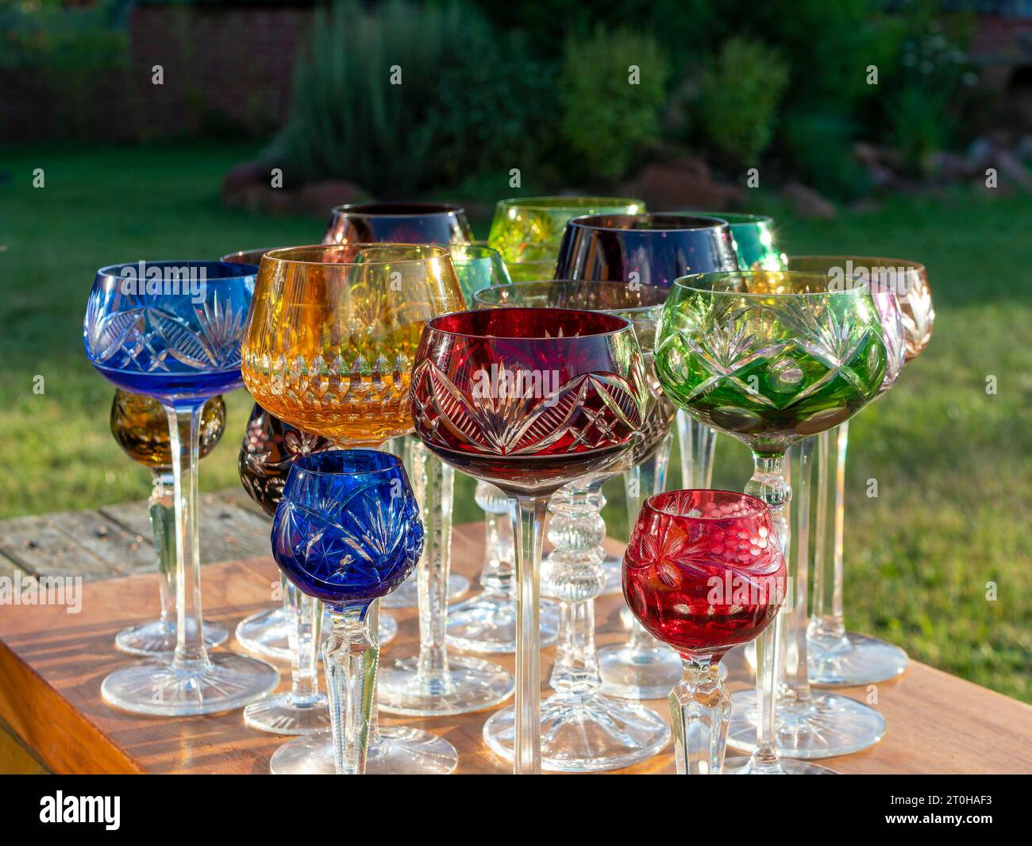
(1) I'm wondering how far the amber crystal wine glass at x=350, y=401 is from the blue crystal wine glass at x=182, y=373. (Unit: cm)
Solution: approx. 11.9 centimetres
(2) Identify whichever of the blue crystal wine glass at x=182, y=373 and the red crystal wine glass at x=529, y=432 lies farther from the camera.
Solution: the blue crystal wine glass
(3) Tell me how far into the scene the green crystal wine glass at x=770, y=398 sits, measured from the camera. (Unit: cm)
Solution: approx. 77.4 centimetres
